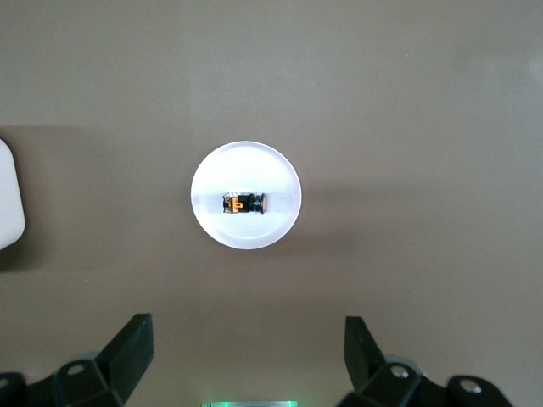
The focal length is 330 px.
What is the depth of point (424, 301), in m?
0.609
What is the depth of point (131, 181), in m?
0.564
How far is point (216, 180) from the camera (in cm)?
56.0
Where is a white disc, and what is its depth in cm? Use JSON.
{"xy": [251, 167], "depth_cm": 55.5}
